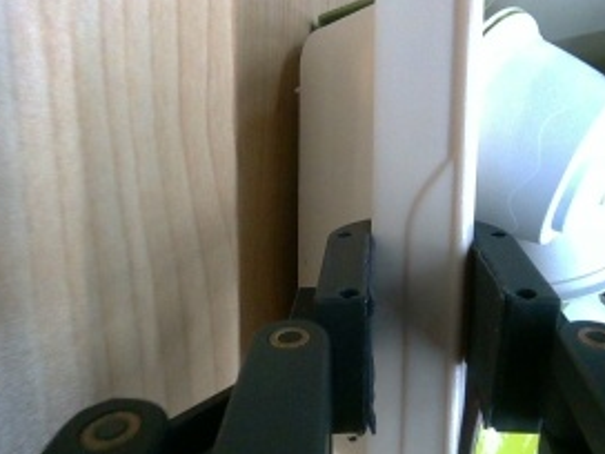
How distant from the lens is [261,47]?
134mm

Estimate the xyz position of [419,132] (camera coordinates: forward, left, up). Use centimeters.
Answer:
(8.1, -2.0, 1.6)

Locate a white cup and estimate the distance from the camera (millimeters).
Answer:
[552, 163], 92 millimeters

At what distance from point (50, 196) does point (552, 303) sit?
82 mm

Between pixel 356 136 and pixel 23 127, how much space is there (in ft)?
0.195

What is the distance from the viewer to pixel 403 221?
0.084 m

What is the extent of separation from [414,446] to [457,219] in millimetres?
42

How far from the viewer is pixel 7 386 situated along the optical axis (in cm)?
8.2

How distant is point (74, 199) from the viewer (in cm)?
9.0

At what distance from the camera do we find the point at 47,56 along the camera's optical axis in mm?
85

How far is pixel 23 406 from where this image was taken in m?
0.085

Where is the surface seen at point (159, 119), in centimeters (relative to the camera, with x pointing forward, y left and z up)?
(10.5, 2.9, 2.2)

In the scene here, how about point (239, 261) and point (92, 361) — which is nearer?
point (92, 361)

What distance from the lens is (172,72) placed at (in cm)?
10.7

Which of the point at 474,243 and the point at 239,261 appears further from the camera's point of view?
the point at 239,261

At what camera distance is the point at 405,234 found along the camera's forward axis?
84 mm

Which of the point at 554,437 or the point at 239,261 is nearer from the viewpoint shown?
the point at 554,437
